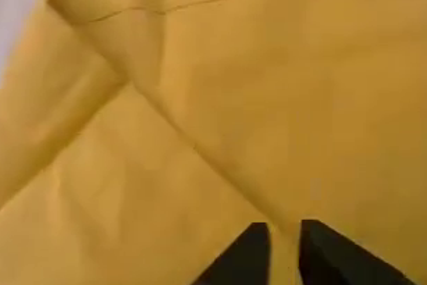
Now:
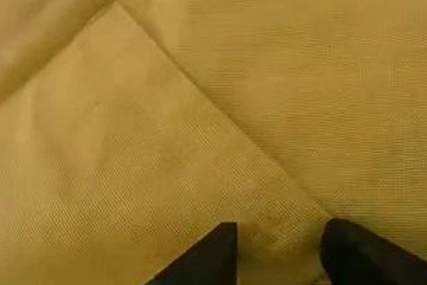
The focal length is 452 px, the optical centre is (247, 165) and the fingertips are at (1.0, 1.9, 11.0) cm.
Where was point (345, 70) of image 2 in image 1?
[326, 135]
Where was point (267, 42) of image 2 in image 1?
[258, 114]
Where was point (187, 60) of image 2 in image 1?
[191, 132]
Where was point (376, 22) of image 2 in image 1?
[351, 93]
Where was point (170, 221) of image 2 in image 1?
[182, 271]
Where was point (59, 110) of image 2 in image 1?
[82, 180]
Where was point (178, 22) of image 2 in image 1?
[183, 100]
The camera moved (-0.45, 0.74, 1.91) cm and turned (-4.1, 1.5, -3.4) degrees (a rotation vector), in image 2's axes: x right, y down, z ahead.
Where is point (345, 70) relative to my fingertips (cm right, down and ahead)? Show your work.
Same point in image 1: (326, 135)
Lens distortion: small
Without the rotation = (326, 135) rotated by (4.1, -1.5, 3.4) degrees = (317, 107)
Disparity in y = 107 - 70 = 37 px
Pixels from centre = 107 - 165 = -58 px
Depth = (focal length × move down - pixels from centre × move ahead) / disparity = (452 × 0.74 - (-58) × 1.91) / 37 = (334.48 - (-110.78)) / 37 = 445.26 / 37 = 12.0 cm
Right of the camera = (x - centre x) × depth / focal length = (345 - 247) × 12.0 / 452 = 2.6 cm
Down from the camera = (y - centre y) × depth / focal length = (70 - 165) × 12.0 / 452 = -2.5 cm
From the fingertips = (right, down, depth) - fingertips = (2.6, -2.5, 12.0) - (1.0, 1.9, 11.0) = (1.6, -4.4, 1.0) cm
Between the fingers? no
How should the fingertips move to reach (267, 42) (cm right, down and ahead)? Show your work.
Same point in image 1: (258, 114)
Lens distortion: small
Without the rotation = (258, 114) rotated by (4.1, -1.5, 3.4) degrees = (250, 81)
Disparity in y = 81 - 42 = 39 px
Pixels from centre = 81 - 165 = -84 px
Depth = (focal length × move down - pixels from centre × move ahead) / disparity = (452 × 0.74 - (-84) × 1.91) / 39 = (334.48 - (-160.44)) / 39 = 494.92 / 39 = 12.7 cm
Right of the camera = (x - centre x) × depth / focal length = (267 - 247) × 12.7 / 452 = 0.6 cm
Down from the camera = (y - centre y) × depth / focal length = (42 - 165) × 12.7 / 452 = -3.5 cm
From the fingertips = (right, down, depth) - fingertips = (0.6, -3.5, 12.7) - (1.0, 1.9, 11.0) = (-0.4, -5.4, 1.7) cm
Between the fingers? no
